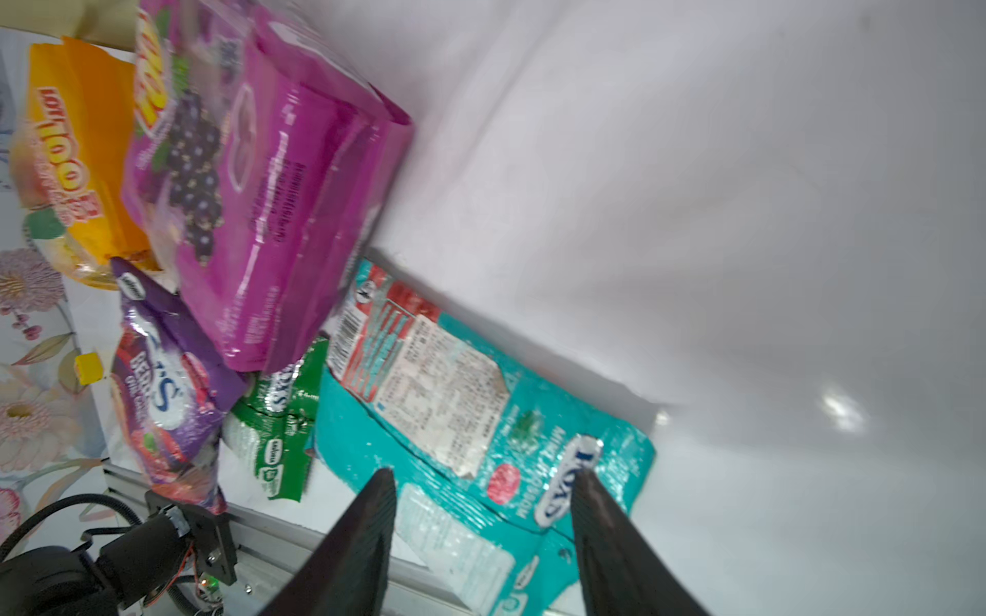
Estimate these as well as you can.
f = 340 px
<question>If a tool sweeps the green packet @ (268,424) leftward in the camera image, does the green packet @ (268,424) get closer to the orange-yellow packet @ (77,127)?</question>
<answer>yes</answer>
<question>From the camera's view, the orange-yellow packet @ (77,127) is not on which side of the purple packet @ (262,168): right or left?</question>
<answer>right</answer>
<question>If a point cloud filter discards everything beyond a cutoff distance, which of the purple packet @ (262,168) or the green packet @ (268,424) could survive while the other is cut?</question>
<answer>the purple packet</answer>
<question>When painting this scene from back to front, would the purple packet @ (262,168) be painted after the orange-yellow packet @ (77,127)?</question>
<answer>yes</answer>
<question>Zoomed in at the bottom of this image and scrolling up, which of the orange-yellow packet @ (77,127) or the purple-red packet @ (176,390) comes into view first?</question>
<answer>the purple-red packet</answer>
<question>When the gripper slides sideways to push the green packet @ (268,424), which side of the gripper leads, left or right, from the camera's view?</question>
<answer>left</answer>
